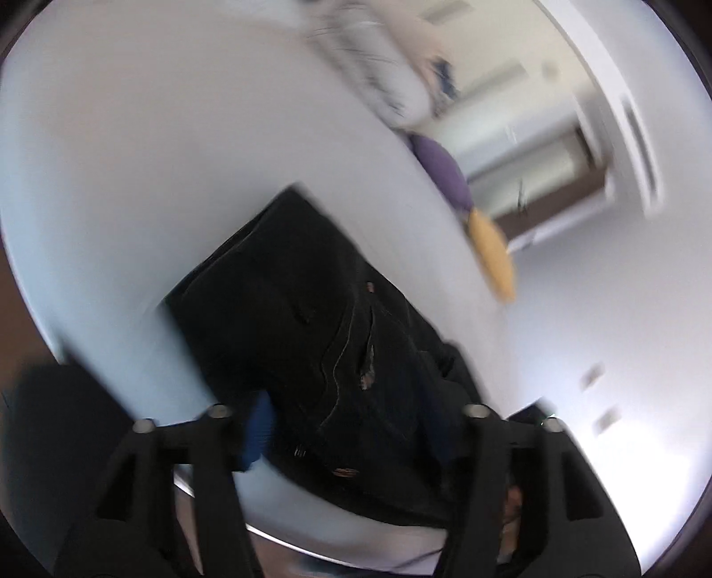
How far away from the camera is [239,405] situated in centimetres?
8.4

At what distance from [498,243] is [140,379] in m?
1.276

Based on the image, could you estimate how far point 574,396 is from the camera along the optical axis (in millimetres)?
1085

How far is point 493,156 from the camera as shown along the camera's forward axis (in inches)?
92.80

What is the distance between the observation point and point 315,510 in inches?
6.99

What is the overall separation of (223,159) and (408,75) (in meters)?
0.900

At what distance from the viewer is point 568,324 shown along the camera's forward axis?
4.834ft

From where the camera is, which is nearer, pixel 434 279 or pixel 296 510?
pixel 296 510

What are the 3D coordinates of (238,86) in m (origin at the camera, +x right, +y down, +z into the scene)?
(-0.181, -0.315, 0.306)

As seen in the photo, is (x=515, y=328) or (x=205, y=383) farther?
(x=515, y=328)

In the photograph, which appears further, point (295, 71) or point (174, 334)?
point (295, 71)

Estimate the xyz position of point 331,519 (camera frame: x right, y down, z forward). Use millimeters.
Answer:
(-22, 207, 183)

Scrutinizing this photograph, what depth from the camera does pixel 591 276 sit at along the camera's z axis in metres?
1.596

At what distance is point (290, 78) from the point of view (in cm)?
45.9

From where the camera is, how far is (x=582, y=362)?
1.189 metres

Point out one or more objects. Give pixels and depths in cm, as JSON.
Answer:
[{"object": "yellow cushion", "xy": [494, 254], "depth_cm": 104.8}, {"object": "white bed", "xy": [156, 156], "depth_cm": 18.1}, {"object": "purple cushion", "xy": [443, 171], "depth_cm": 102.6}]

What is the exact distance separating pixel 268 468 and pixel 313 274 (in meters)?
0.166

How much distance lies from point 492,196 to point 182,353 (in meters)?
3.255
